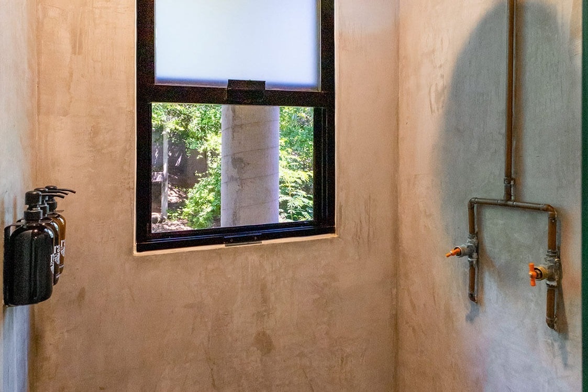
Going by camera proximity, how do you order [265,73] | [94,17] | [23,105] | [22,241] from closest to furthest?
1. [22,241]
2. [23,105]
3. [94,17]
4. [265,73]

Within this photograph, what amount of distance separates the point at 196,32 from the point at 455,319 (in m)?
1.69

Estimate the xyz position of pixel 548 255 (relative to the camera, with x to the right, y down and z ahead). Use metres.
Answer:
(0.80, 0.19, 1.15)

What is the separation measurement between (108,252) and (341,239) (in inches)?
41.2

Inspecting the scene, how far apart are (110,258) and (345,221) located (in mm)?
1067

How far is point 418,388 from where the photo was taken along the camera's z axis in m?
1.81

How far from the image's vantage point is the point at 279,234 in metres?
1.75

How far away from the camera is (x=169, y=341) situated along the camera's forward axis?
154 cm

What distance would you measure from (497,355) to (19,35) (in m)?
1.97

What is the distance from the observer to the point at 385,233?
1922 mm

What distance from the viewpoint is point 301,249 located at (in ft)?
5.77

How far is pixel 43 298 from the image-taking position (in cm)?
100

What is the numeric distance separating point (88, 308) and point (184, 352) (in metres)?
0.43

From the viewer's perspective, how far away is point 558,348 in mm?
1155

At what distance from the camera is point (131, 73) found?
4.80 ft

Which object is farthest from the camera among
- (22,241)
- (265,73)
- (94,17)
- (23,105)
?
(265,73)

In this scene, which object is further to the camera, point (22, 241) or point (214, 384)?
point (214, 384)

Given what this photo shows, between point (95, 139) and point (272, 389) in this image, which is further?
point (272, 389)

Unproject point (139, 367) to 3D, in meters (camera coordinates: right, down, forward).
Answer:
(-0.64, 0.71, 1.51)

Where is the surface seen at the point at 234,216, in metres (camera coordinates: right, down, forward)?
(-0.30, 0.10, 1.81)

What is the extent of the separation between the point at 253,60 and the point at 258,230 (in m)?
0.80

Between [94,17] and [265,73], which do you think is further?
[265,73]

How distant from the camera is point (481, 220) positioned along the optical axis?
1440 millimetres
